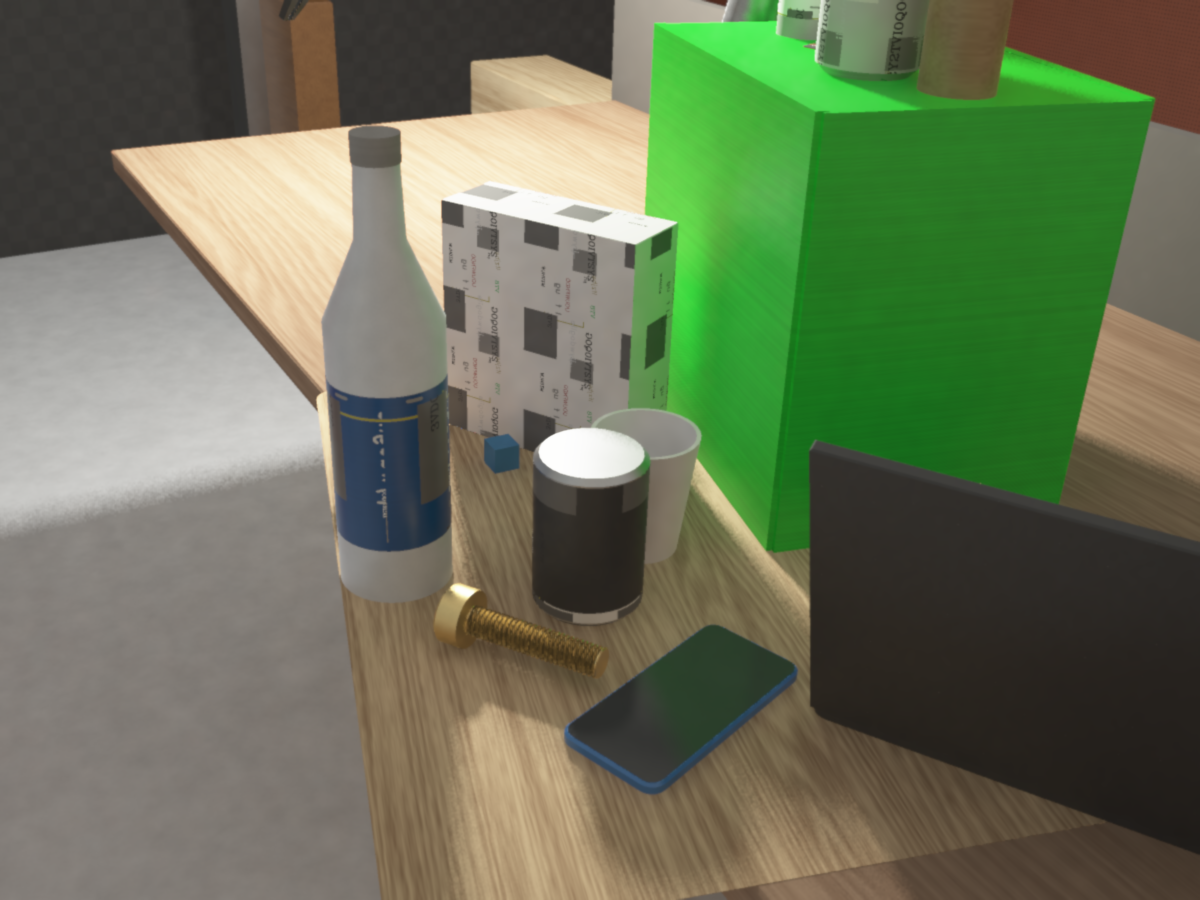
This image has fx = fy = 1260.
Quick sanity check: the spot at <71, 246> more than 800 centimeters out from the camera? No.
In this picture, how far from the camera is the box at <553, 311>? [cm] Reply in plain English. About 95.1 centimeters.
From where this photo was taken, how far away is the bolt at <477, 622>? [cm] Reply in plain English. The depth is 77.2 centimeters.
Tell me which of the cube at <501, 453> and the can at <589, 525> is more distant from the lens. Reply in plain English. My answer is the cube.
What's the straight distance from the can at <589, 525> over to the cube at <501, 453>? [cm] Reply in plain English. Somewhere around 22.4 centimeters.
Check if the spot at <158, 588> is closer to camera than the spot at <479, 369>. No.
